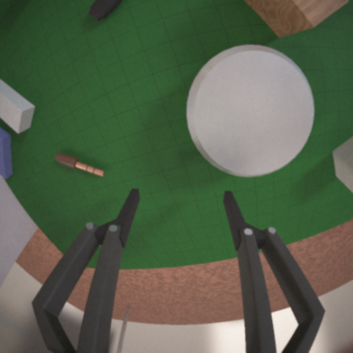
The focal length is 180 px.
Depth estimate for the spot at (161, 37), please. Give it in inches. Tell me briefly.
About 3.8 in from the camera.

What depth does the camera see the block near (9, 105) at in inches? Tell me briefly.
4.2 in from the camera.

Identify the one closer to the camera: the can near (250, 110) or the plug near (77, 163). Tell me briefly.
Going with the can.

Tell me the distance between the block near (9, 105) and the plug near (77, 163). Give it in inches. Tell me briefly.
Roughly 3.8 in in a straight line.

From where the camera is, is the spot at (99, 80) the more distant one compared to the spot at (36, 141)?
No

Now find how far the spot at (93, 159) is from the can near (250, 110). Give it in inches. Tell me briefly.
Best guess: 5.4 in.

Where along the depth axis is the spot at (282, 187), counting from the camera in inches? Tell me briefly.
That's 6.1 in.

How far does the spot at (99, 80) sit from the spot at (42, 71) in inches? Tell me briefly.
Just about 2.5 in.

